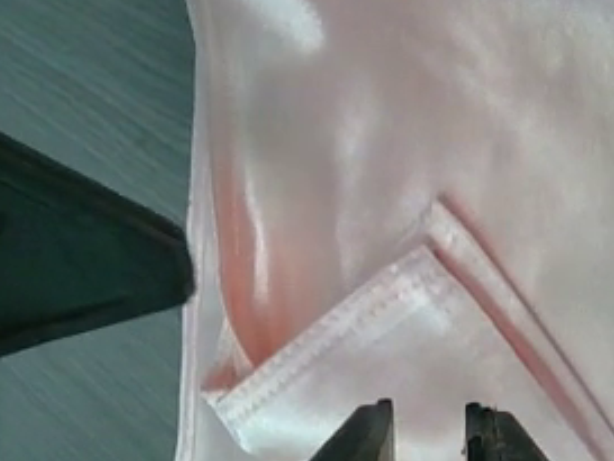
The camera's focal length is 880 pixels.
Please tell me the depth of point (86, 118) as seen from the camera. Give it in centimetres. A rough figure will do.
29 centimetres
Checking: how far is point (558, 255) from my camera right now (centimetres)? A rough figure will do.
17 centimetres
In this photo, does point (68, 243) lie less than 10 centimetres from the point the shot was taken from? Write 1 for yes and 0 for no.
0
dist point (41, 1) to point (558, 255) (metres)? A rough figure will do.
0.19 metres
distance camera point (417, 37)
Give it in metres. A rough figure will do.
0.19 metres
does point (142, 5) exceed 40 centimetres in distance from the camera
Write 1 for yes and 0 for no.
0
